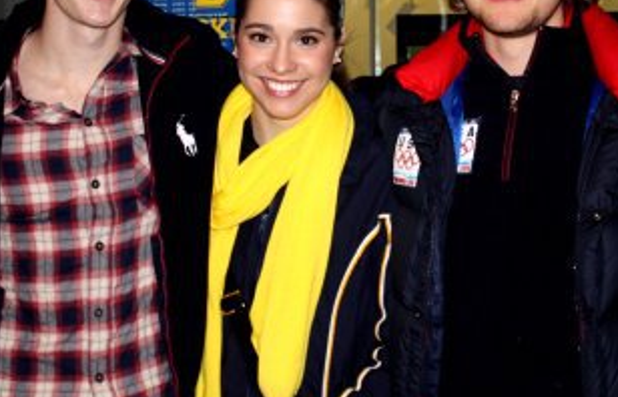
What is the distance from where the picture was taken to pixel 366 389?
2085 millimetres

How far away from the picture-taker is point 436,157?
2144 millimetres

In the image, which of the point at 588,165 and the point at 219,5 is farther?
the point at 219,5

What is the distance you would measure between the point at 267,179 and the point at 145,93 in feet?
1.14

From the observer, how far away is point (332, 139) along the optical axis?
217cm

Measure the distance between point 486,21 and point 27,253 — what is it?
102cm

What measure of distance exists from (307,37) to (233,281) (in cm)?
51

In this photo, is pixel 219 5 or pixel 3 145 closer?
pixel 3 145

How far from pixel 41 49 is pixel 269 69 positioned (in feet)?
1.69

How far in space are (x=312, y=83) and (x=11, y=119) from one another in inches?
24.2

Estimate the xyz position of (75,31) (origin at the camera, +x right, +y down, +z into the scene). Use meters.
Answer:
(-0.49, -0.35, 2.26)

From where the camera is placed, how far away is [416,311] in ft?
6.96

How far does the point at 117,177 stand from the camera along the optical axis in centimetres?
221

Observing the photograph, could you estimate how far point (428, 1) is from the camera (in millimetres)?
6537

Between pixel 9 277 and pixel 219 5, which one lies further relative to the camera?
pixel 219 5

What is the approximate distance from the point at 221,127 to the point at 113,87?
9.5 inches

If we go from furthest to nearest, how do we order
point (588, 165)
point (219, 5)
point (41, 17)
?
point (219, 5), point (41, 17), point (588, 165)

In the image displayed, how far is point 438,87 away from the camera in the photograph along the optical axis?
221cm

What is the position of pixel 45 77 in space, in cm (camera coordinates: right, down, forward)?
(-55, -25, 226)

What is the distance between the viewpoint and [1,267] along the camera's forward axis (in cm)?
217

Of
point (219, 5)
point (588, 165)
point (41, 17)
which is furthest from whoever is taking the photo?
point (219, 5)

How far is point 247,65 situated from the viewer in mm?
2184

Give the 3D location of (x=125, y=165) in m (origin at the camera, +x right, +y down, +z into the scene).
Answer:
(-0.37, -0.07, 2.22)
